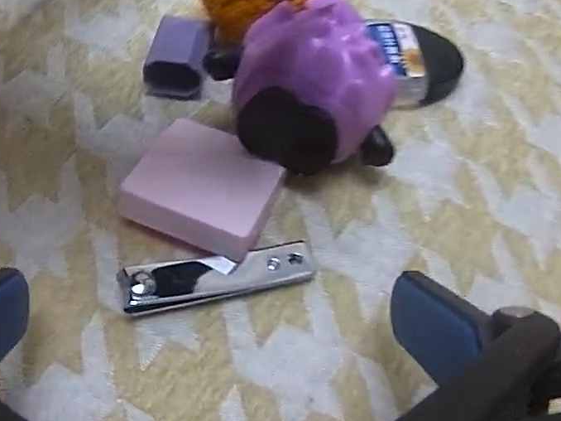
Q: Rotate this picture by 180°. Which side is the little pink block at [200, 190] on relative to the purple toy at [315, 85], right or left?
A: Right
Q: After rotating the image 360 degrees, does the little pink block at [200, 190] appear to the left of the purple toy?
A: Yes
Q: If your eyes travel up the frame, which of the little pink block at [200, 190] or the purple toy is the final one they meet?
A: The purple toy
